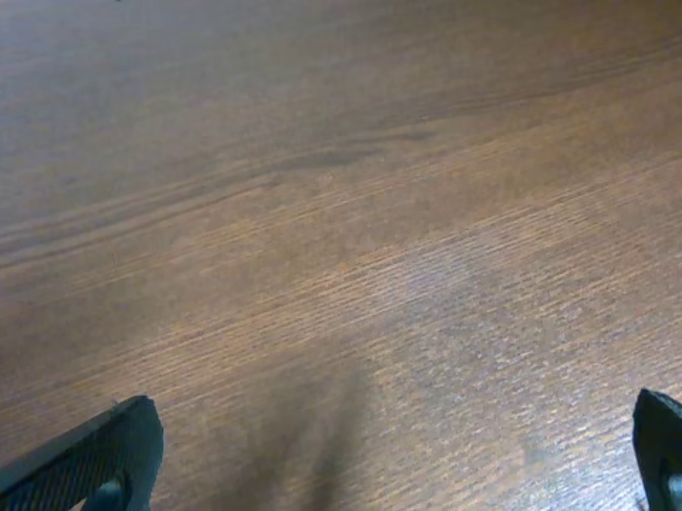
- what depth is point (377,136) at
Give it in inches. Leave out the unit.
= 11.0
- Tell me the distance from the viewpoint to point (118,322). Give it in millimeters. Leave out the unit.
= 220
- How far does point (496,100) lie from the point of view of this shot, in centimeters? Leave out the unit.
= 29.3
